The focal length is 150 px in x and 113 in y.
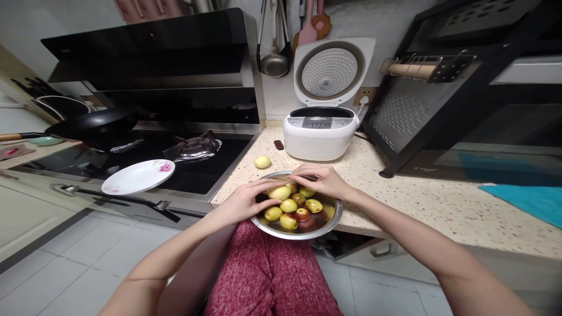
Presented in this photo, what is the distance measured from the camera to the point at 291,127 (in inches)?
16.73

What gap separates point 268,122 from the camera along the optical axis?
780 millimetres

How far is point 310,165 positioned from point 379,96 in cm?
53.4

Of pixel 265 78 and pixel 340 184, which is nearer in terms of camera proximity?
pixel 340 184

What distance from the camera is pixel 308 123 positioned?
1.342 feet

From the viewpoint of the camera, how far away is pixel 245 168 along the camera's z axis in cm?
48.8

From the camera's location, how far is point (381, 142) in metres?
0.534

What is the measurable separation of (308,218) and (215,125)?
2.867 feet

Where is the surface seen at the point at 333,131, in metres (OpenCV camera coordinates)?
(0.137, -0.092, 0.397)

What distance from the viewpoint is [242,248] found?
43.4 centimetres

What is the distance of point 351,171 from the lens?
471 mm

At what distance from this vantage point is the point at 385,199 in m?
0.381

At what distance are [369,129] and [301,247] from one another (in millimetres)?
645

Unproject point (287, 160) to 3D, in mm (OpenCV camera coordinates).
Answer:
(23, 13, 525)

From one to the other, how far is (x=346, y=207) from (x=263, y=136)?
1.654 ft

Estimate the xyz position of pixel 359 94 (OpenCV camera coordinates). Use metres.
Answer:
(0.316, -0.344, 0.619)

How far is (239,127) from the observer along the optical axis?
0.866m

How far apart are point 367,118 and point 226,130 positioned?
0.756m

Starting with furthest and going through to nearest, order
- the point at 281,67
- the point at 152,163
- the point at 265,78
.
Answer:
the point at 265,78 → the point at 281,67 → the point at 152,163

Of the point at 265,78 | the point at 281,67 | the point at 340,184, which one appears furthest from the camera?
the point at 265,78

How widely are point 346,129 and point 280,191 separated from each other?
27.3 centimetres

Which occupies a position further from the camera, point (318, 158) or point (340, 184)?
point (318, 158)
